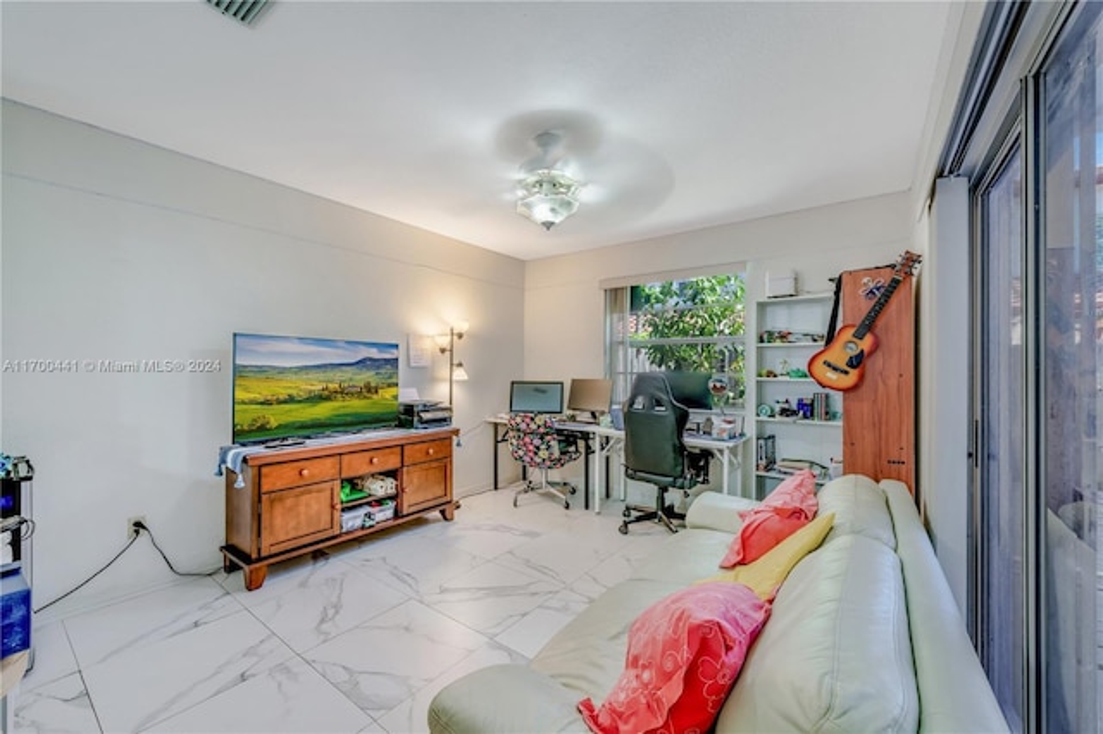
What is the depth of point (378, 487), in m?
3.279
